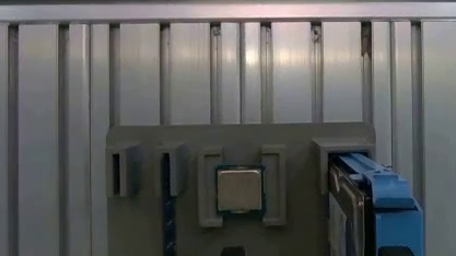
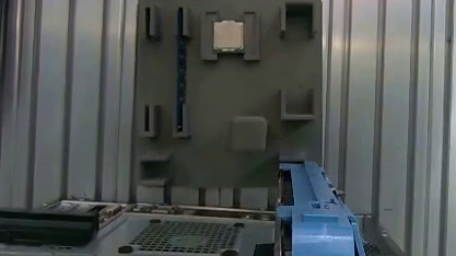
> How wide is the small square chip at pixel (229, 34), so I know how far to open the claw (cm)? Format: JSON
{"estimate_cm": 3.3}
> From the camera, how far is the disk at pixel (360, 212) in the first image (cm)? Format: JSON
{"estimate_cm": 19.2}
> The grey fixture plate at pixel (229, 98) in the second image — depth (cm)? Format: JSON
{"estimate_cm": 49.1}
